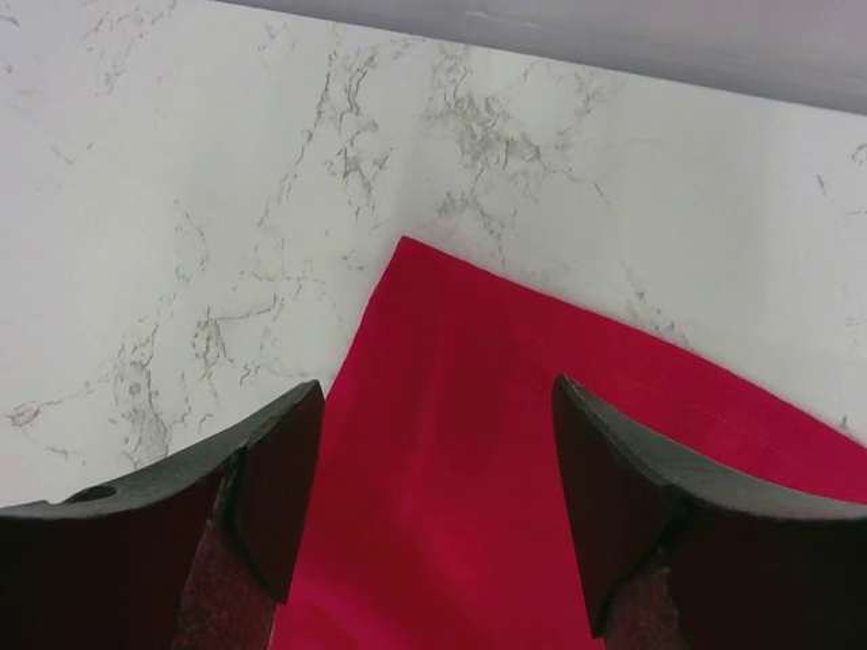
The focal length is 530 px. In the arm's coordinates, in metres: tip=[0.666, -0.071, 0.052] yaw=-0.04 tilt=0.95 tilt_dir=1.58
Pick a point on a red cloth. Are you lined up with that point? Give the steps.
Red cloth: at (438, 545)
Where the gripper would land if lowered straight down: (442, 389)
Offset right in the image: about -0.002 m
Offset up in the image: about -0.050 m
Image right, in the arm's axes = (cos(yaw), sin(yaw)) = (cos(-0.04), sin(-0.04)) = (0.999, -0.040)
Image up, in the arm's axes = (-sin(yaw), cos(yaw)) = (0.040, 0.999)
Move = offset right * image right + offset up * image up = -0.002 * (0.999, -0.040) + (-0.050) * (0.040, 0.999) = (-0.004, -0.050) m
New position = tip + move = (0.666, -0.071) + (-0.004, -0.050) = (0.662, -0.121) m
Length of the move = sqrt((-0.004)^2 + (-0.050)^2) = 0.050 m
Lined up (within 0.02 m)? 0.050 >= 0.02, so no
